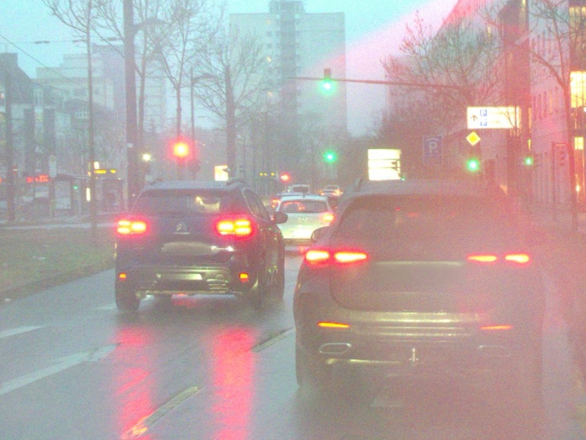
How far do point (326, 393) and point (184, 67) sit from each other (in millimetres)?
58140

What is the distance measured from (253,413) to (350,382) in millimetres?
708

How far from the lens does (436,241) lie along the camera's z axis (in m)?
12.3

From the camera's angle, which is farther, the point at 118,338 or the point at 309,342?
the point at 118,338

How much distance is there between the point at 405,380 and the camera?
12283 mm

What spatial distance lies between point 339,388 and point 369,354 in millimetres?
310

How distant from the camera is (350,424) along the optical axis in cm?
1220

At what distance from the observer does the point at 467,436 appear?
480 inches

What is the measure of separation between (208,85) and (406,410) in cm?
5812

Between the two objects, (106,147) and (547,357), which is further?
(106,147)

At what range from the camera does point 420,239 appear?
12288 mm

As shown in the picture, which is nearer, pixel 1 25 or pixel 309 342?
pixel 309 342

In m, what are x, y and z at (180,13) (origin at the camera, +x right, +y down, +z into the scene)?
(-3.67, -6.66, 57.74)

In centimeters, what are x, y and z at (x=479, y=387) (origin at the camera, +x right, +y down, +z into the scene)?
(130, 115, 1222)

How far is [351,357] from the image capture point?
40.5 feet

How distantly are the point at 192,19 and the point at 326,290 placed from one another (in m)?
45.2

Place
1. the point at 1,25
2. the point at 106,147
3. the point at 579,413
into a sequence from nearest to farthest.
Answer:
the point at 579,413
the point at 1,25
the point at 106,147

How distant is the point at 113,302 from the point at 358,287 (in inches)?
373

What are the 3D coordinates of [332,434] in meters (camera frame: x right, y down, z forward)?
(0.28, 1.48, 12.32)

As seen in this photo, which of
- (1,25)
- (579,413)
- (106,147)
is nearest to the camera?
(579,413)

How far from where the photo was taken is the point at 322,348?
1230cm

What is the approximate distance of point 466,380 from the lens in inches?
479

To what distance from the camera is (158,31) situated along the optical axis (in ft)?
186
